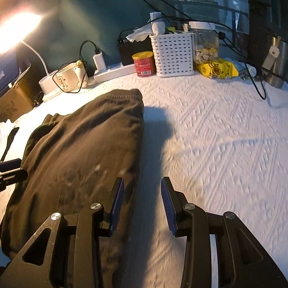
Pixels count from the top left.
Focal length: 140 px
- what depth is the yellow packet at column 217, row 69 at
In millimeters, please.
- Looks like 252 millimeters.
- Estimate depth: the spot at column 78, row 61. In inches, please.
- Estimated at 12 inches.
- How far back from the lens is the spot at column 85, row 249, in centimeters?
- 4 centimeters, roughly.
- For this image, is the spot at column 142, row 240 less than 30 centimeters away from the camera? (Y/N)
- Y
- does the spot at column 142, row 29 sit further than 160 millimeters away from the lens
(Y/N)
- Y
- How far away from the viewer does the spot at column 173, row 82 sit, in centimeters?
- Roughly 29 centimeters from the viewpoint.
